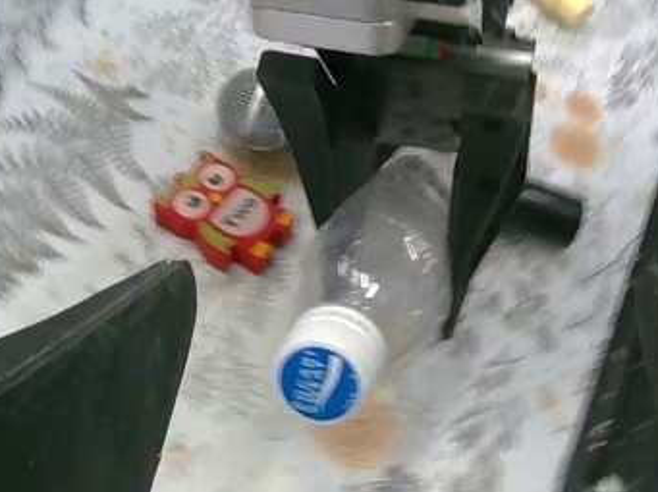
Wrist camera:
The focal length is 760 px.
Q1. How far past the fingertips, in the pointing direction, is the red owl block?
A1. 0.17 metres

Q2. What is the depth gap between the gripper fingertips and the cap at pixel (332, 355), along the approach direction only?
A2. 0.02 metres

Q3. sideways move needed to align with the red owl block?
A3. 0.10 metres left

